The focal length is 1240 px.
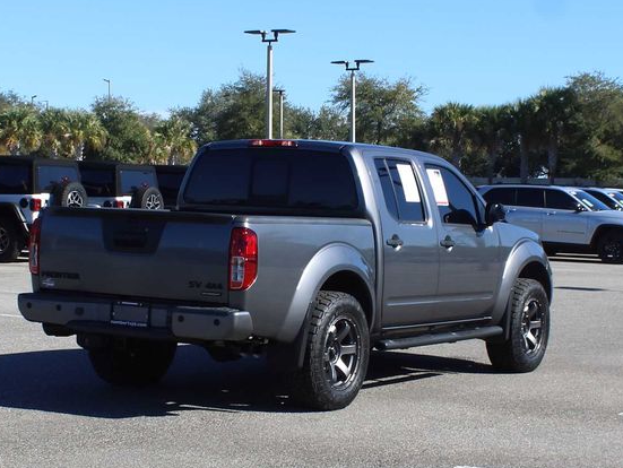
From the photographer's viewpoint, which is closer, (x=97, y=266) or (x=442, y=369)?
(x=97, y=266)

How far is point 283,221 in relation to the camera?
8.27 m

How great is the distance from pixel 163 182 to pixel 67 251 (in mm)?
21776

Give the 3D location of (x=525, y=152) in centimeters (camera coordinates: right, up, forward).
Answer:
(1138, 436, 6628)

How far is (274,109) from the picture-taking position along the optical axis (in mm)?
64179

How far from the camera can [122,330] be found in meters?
8.34

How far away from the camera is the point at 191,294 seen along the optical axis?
817 centimetres

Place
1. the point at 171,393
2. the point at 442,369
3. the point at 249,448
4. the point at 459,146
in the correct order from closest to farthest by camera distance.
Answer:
the point at 249,448, the point at 171,393, the point at 442,369, the point at 459,146

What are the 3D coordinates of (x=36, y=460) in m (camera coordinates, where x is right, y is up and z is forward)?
(-1.54, -1.27, 6.92)

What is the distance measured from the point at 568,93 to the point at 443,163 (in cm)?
5510

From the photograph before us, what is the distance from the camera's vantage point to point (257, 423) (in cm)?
822

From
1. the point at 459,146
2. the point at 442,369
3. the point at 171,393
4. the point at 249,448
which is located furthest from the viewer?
the point at 459,146

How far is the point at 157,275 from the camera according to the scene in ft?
27.1

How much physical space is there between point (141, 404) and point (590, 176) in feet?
190

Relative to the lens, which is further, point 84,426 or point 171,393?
point 171,393

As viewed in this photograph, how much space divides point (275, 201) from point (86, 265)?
1.76m

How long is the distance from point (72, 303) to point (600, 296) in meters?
12.2

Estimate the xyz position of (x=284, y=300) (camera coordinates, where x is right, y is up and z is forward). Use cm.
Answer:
(-18, -44, 826)

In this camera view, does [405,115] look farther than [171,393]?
Yes

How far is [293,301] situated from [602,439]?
218cm

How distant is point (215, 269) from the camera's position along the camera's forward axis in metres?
8.04

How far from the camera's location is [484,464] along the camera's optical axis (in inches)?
279

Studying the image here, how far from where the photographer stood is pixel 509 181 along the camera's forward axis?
72144mm
